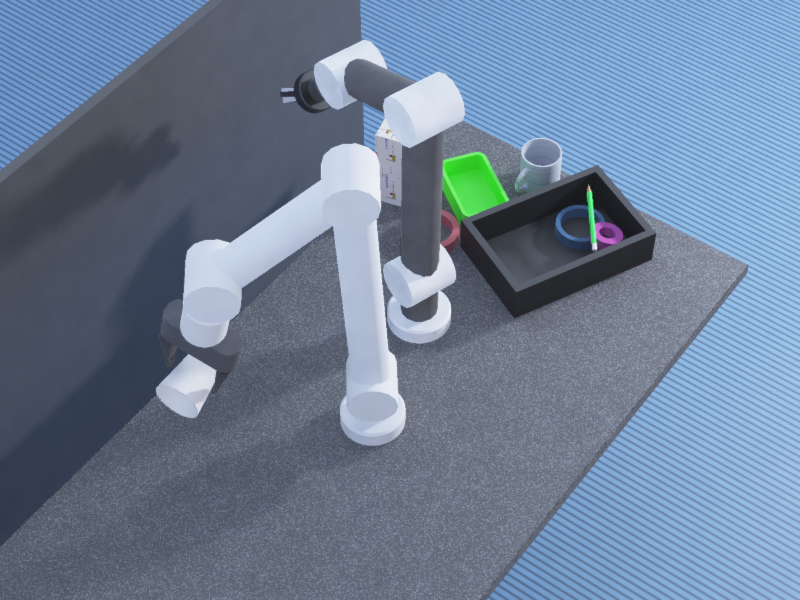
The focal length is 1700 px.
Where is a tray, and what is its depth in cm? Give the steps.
Position in the image: (471, 185)
Edges: (456, 157), (483, 210)
Span in the image = √((483 − 456)² + (210 − 157)²) = 59 px
Physical span ≈ 12.0 cm
Depth = focal length × physical span / span in the image = 1700 × 12.0 / 59 = 345.8 cm
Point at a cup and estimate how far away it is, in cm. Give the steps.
Position in the image: (187, 387)
Edges: (169, 375), (205, 397)
Span in the image = √((205 − 169)² + (397 − 375)²) = 42 px
Physical span ≈ 7.1 cm
Depth = focal length × physical span / span in the image = 1700 × 7.1 / 42 = 287.4 cm
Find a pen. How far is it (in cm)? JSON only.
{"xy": [591, 219], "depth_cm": 316.7}
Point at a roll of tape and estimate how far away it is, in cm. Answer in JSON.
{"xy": [571, 214], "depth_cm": 325.4}
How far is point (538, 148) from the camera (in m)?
3.31
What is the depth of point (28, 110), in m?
4.53
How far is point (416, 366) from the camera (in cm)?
303.7
